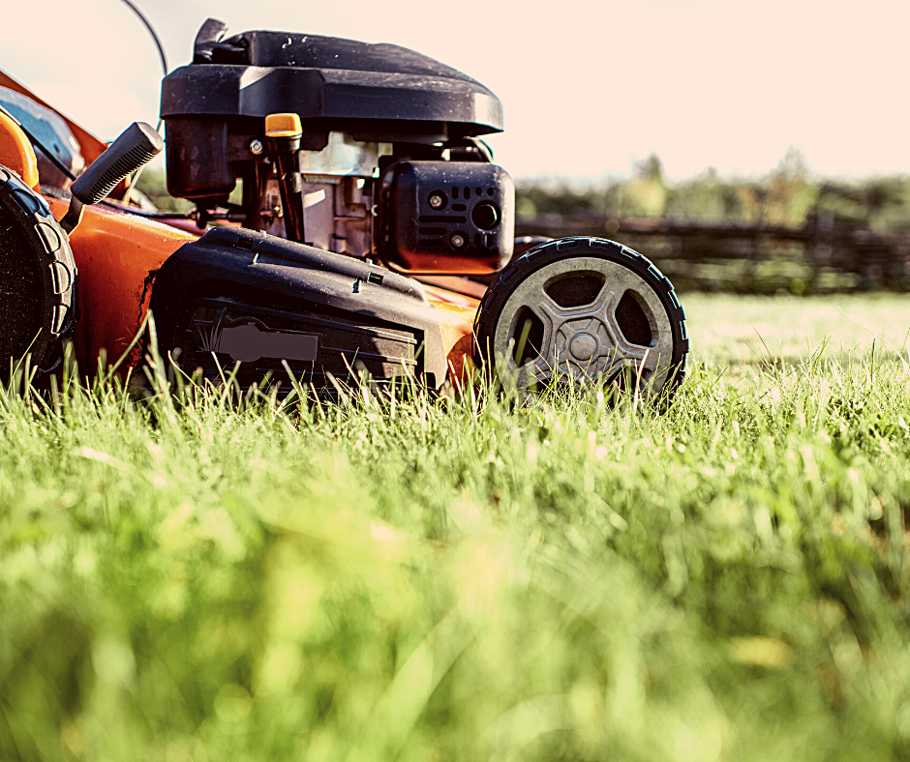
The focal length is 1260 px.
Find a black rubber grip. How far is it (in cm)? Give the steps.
Pixel: (117, 162)
Edge pixels: (76, 197), (155, 131)
Span in the image = √((155 - 76)² + (197 - 131)²) = 103 px
Physical span ≈ 9.5 cm
Distance = focal length × physical span / span in the image = 1260 × 9.5 / 103 = 116.2 cm
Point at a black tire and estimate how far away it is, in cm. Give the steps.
Pixel: (583, 318)
Edge pixels: (480, 308), (683, 330)
Span in the image = √((683 - 480)² + (330 - 308)²) = 204 px
Physical span ≈ 19.4 cm
Distance = focal length × physical span / span in the image = 1260 × 19.4 / 204 = 119.8 cm
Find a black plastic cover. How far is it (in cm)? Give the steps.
Pixel: (329, 86)
Edge pixels: (169, 74), (500, 103)
Span in the image = √((500 - 169)² + (103 - 74)²) = 332 px
Physical span ≈ 33.7 cm
Distance = focal length × physical span / span in the image = 1260 × 33.7 / 332 = 127.9 cm
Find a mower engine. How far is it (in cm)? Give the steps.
Pixel: (341, 150)
Edge pixels: (164, 92), (512, 205)
Span in the image = √((512 - 164)² + (205 - 92)²) = 366 px
Physical span ≈ 37.3 cm
Distance = focal length × physical span / span in the image = 1260 × 37.3 / 366 = 128.4 cm
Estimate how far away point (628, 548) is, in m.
0.83
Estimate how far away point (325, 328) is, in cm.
114.7
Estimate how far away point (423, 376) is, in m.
1.18
